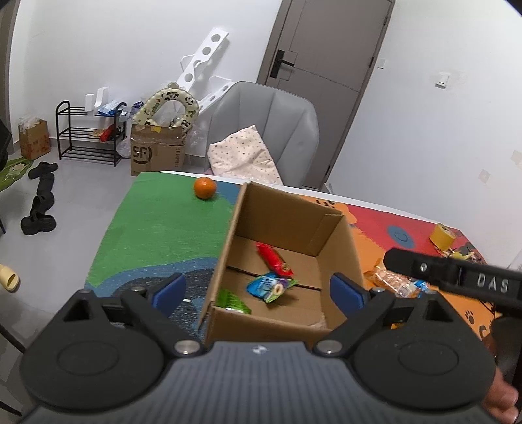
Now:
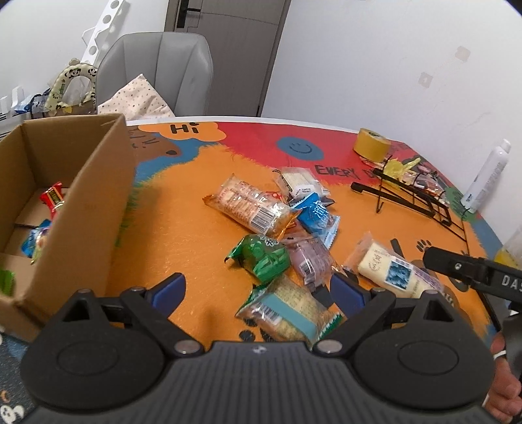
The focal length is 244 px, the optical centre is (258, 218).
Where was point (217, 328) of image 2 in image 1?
hidden
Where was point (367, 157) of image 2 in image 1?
[438, 246]
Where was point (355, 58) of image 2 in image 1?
[429, 144]
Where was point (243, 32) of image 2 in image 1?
[328, 93]
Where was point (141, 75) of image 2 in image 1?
[253, 126]
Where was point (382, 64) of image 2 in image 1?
[451, 155]
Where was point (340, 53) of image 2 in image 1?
[415, 136]
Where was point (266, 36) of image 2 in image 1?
[347, 101]
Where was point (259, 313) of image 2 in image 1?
hidden
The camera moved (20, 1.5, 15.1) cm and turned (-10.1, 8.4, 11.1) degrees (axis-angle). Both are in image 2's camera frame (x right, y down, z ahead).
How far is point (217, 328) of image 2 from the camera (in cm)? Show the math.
Match in image 1: hidden, so can't triangulate
Depth ≈ 18.2 cm
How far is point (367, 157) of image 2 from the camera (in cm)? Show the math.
Match in image 1: (438, 246)
Lens distortion: too large to triangulate
Depth ≈ 48.6 cm
